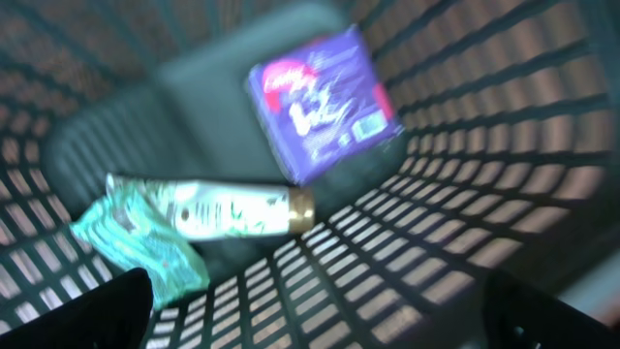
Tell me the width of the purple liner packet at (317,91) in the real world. 124 millimeters.
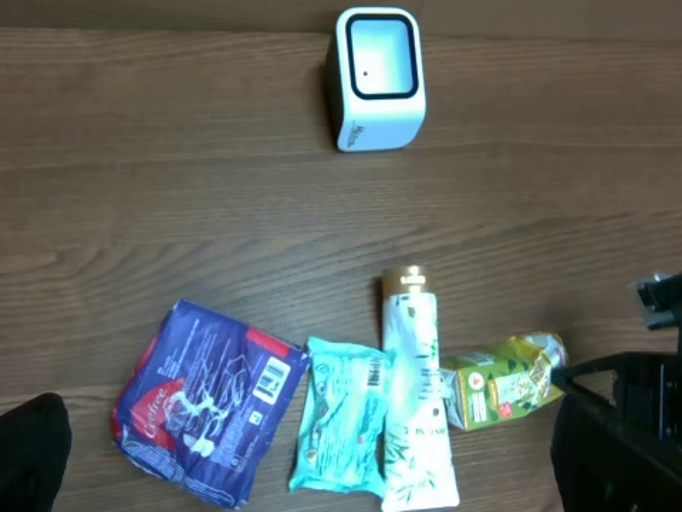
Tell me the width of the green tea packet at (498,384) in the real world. 64 millimeters.
